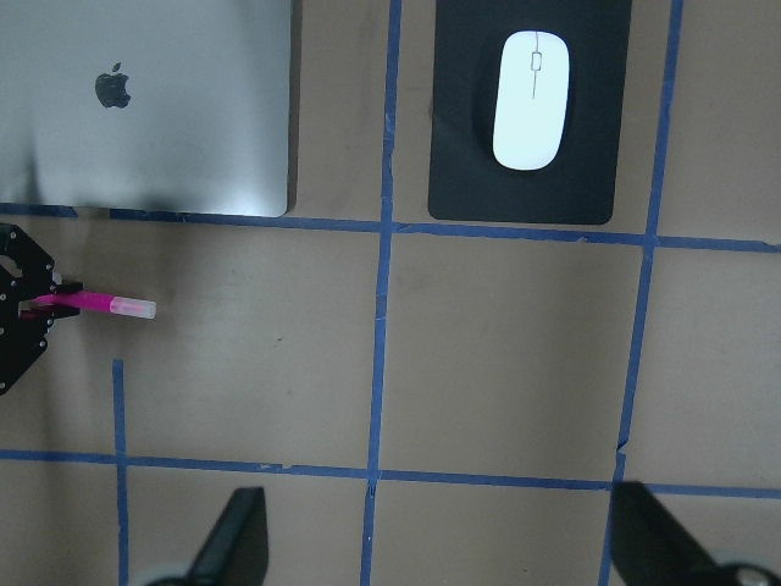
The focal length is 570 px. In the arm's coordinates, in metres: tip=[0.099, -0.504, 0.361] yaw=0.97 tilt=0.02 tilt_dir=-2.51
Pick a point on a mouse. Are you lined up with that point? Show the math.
Mouse: pixel (532, 94)
Where the gripper would land: (412, 313)
Error right in the image ≈ 0.102 m
Error up in the image ≈ 0.186 m
Image right, in the arm's axes = (cos(yaw), sin(yaw)) = (cos(0.97), sin(0.97)) = (0.565, 0.825)
Image up, in the arm's axes = (-sin(yaw), cos(yaw)) = (-0.825, 0.565)
Move = error right × image right + error up × image up = 0.102 × (0.565, 0.825) + 0.186 × (-0.825, 0.565) = (-0.096, 0.189) m
Goal = tip + move = (0.099, -0.504) + (-0.096, 0.189) = (0.003, -0.315) m
Distance to move = √((-0.096)² + 0.189²) = 0.212 m
Lined up (within 0.02 m)? 0.212 ≥ 0.02, so no
